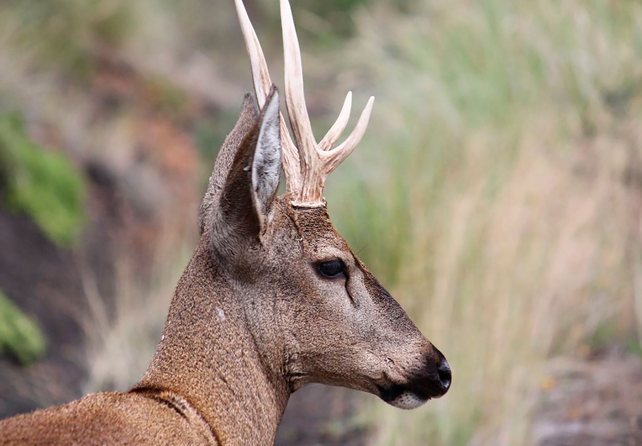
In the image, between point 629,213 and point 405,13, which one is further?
point 405,13

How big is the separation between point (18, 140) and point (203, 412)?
1296 centimetres

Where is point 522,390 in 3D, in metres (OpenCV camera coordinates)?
(1.20, 1.00, 11.61)

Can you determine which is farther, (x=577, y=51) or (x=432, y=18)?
(x=432, y=18)

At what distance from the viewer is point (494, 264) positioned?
1231 cm

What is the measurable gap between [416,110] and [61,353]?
5543 mm

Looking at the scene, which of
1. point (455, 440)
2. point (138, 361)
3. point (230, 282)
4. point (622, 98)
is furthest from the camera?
point (622, 98)

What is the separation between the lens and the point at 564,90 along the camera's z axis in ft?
59.9

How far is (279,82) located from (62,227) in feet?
22.7

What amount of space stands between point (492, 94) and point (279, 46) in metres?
15.4

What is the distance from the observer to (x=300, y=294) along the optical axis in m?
6.52

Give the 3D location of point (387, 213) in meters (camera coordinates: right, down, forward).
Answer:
(0.49, -0.07, 14.41)

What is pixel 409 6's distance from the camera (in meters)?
29.5

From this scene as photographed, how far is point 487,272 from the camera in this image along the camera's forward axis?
1225cm

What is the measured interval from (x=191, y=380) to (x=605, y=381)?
6780mm

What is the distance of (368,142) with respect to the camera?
64.5 ft

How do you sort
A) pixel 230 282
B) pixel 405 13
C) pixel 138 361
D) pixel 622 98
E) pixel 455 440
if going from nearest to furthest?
pixel 230 282 → pixel 455 440 → pixel 138 361 → pixel 622 98 → pixel 405 13

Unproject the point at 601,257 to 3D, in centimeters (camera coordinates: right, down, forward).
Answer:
(204, 25, 1422)

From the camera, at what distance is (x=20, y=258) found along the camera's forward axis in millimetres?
16687

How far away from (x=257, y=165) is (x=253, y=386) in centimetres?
80

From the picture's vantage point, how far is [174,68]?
97.2 ft

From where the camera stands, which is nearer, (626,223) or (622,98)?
(626,223)

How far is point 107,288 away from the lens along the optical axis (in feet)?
59.2
